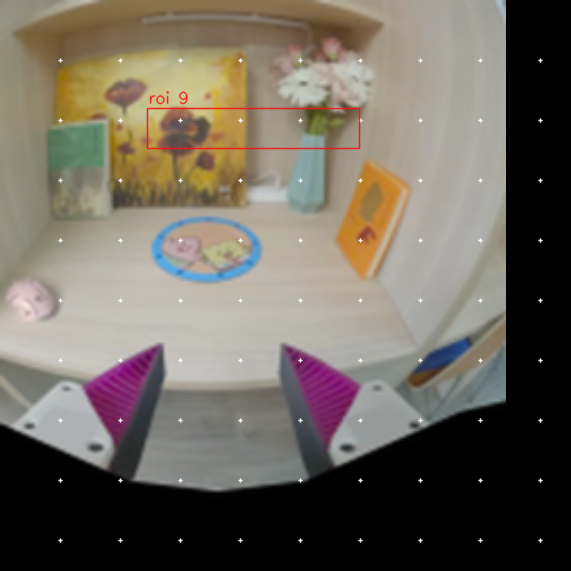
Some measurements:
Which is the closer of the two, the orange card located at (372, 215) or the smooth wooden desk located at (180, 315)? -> The smooth wooden desk
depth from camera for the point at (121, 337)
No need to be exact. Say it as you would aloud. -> Thirty-five centimetres
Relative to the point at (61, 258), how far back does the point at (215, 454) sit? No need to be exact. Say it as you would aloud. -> Thirty-eight centimetres
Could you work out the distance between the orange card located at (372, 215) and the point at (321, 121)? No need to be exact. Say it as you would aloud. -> Twenty-five centimetres
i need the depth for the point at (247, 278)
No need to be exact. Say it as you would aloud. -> Forty-eight centimetres
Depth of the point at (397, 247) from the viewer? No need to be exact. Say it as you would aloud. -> Forty-five centimetres
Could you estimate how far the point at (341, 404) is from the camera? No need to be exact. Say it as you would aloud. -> Nine centimetres
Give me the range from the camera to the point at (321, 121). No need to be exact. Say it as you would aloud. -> Fifty-six centimetres
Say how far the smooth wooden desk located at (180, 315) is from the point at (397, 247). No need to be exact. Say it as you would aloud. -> Thirty-nine centimetres
